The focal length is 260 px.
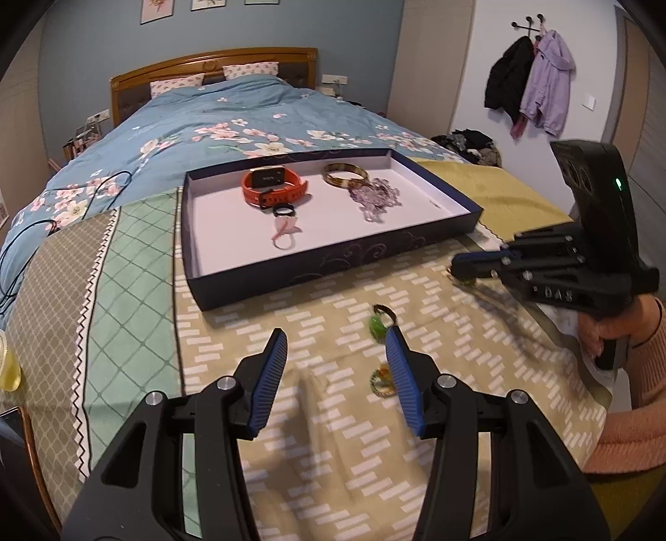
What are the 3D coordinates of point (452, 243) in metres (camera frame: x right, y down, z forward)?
(0.123, -0.026, 0.252)

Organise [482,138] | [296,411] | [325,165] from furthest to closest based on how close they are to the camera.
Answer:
[482,138] → [325,165] → [296,411]

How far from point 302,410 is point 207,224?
194 millimetres

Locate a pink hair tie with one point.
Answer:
(284,229)

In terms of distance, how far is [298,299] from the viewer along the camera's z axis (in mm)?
179

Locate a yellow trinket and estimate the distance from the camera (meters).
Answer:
(383, 381), 0.139 meters

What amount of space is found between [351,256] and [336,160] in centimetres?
20.1

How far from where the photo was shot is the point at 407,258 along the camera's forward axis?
226 millimetres

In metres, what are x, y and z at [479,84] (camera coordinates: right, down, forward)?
(1.073, -1.376, 1.318)

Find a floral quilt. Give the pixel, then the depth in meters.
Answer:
(233,121), 0.758 meters

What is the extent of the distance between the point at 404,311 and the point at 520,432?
13.6 cm

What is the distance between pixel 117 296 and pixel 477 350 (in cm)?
28.6

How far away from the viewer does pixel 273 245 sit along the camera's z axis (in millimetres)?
217

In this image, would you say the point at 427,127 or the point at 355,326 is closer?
the point at 355,326

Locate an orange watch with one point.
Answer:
(274, 185)

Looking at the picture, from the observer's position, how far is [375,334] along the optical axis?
0.160 m

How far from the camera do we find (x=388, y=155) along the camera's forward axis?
370mm

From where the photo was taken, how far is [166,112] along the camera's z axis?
1061 millimetres

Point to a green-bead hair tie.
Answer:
[380, 322]

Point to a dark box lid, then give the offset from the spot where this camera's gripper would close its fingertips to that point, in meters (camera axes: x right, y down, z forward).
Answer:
(333,266), offset (-0.002, -0.036, 0.063)

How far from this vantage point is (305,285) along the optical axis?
7.45 inches

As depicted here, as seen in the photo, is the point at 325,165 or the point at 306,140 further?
the point at 306,140

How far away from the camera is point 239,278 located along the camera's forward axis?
0.512 ft
